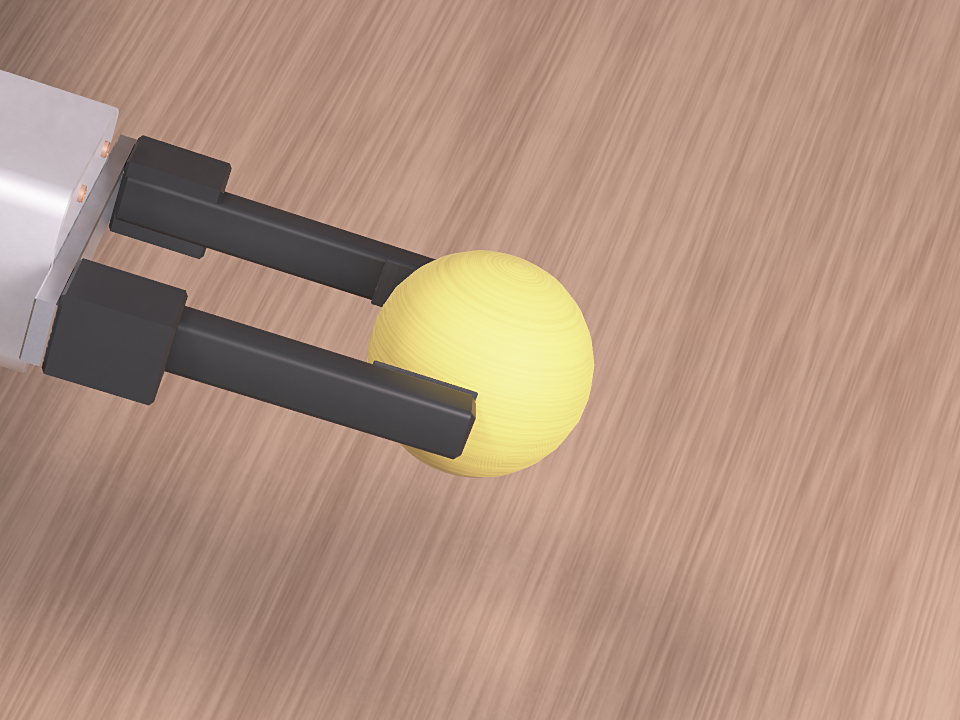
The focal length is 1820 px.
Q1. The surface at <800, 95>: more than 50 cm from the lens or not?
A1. yes

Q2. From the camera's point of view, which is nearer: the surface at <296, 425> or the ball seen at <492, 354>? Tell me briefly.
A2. Closer: the ball seen at <492, 354>

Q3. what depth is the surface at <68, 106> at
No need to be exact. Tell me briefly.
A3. About 52 cm from the camera.

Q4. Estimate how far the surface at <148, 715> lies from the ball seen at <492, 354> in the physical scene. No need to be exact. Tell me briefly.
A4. roughly 35 cm

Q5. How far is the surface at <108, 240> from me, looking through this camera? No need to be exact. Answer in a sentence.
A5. It's roughly 90 cm from the lens.

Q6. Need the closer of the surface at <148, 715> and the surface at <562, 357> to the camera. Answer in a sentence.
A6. That's the surface at <562, 357>.

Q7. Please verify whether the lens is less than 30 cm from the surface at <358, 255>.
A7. no

